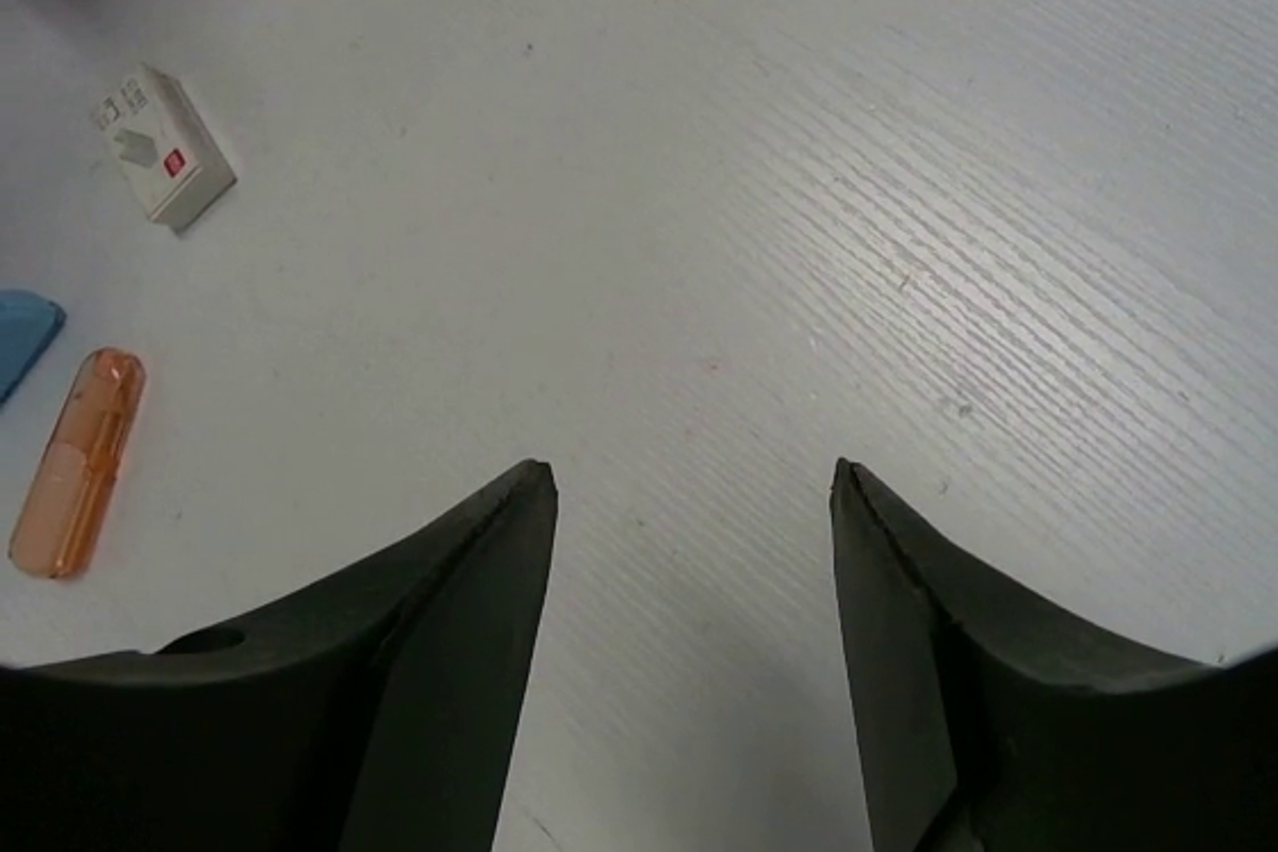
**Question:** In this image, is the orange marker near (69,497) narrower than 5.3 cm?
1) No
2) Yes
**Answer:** 2

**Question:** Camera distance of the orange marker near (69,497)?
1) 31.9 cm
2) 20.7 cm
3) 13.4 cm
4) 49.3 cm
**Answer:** 1

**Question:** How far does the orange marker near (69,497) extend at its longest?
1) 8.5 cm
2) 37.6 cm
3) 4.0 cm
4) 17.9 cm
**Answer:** 1

